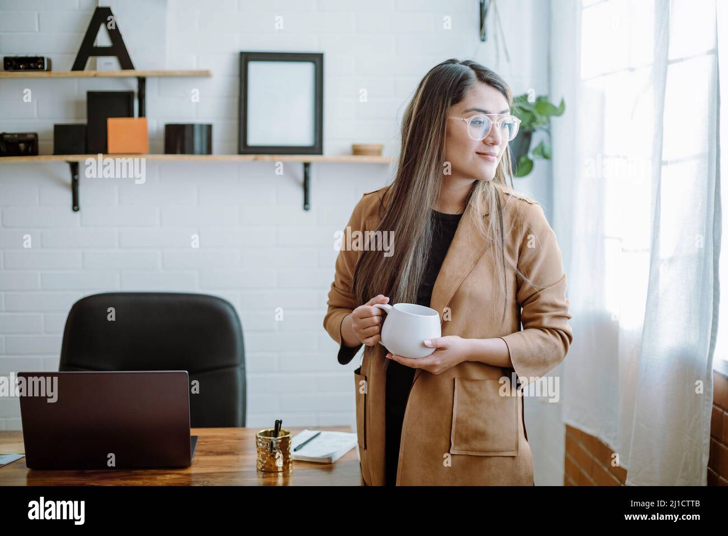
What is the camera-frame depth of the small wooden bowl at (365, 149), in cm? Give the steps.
Edges: (351, 149), (383, 150)
Actual size across the view ≈ 12.7 cm
Size in the image = √((383 - 351)² + (150 - 149)²) = 32 px
Focal length ≈ 620 px
Depth = focal length · actual size / size in the image = 620 · 12.7 / 32 = 246.1 cm
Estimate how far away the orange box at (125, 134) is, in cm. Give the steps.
Edges: (107, 136), (148, 136)
Actual size across the view ≈ 16.0 cm
Size in the image = 148 - 107 = 41 px
Depth = focal length · actual size / size in the image = 620 · 16.0 / 41 = 242.0 cm
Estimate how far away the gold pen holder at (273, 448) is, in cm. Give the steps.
Edges: (271, 428), (271, 473)
Actual size across the view ≈ 9.1 cm
Size in the image = 473 - 428 = 45 px
Depth = focal length · actual size / size in the image = 620 · 9.1 / 45 = 125.4 cm
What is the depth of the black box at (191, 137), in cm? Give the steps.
Edges: (163, 139), (212, 139)
Actual size across the view ≈ 18.7 cm
Size in the image = 212 - 163 = 49 px
Depth = focal length · actual size / size in the image = 620 · 18.7 / 49 = 236.6 cm
